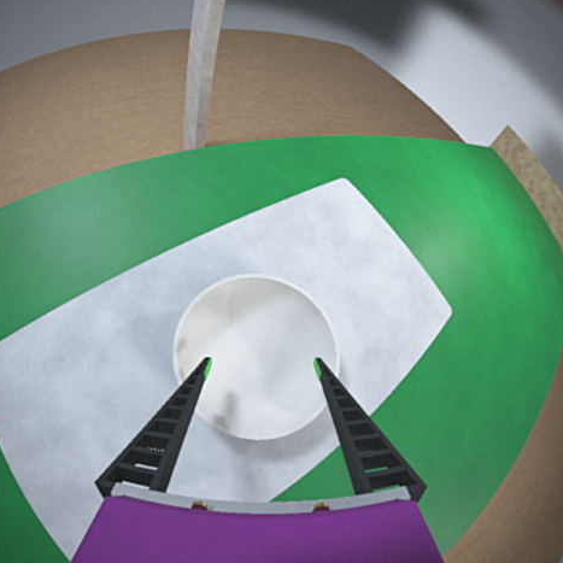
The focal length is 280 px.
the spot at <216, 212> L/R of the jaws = left
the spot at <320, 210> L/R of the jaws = right
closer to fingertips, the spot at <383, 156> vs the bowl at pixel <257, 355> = bowl at pixel <257, 355>
